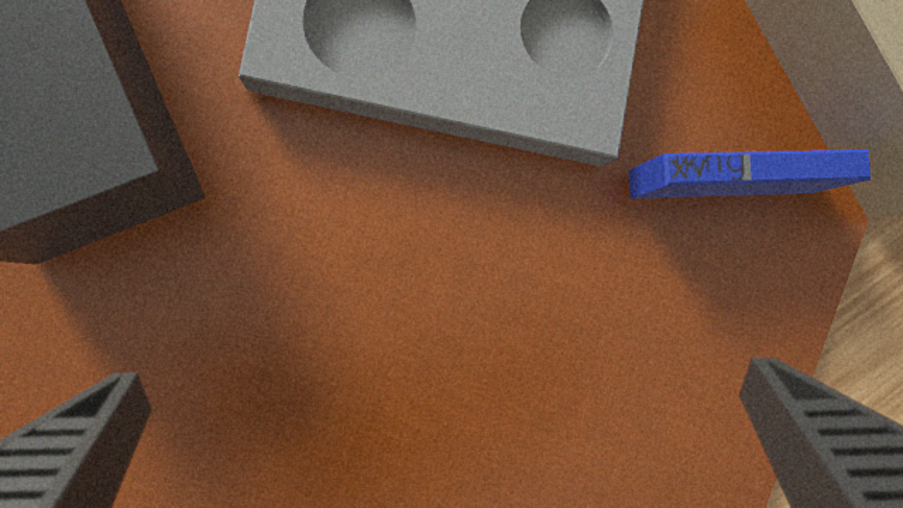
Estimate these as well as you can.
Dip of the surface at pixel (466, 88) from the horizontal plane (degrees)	0
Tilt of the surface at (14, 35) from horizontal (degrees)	0
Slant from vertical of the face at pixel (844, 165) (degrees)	90
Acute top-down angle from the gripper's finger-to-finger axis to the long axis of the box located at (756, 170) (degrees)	1
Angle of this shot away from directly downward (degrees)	8
